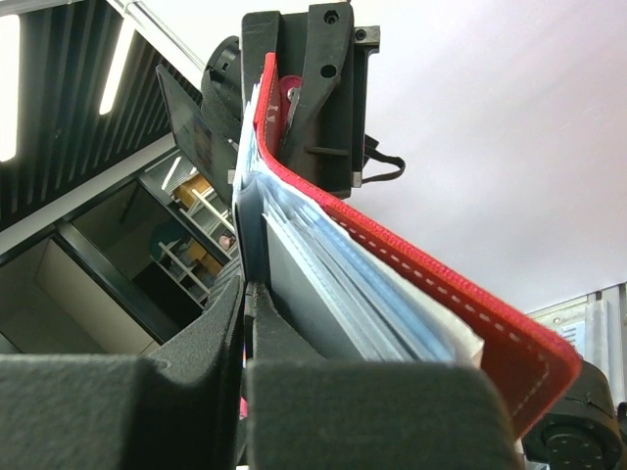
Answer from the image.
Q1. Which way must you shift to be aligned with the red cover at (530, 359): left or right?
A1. Right, I think.

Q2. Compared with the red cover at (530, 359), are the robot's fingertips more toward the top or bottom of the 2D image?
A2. The robot's fingertips are closer to the top edge than the red cover at (530, 359).

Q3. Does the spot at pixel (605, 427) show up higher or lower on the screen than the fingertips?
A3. In the shot, the spot at pixel (605, 427) appears lower than the fingertips.

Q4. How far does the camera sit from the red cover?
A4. Depth: 9.1 centimetres.

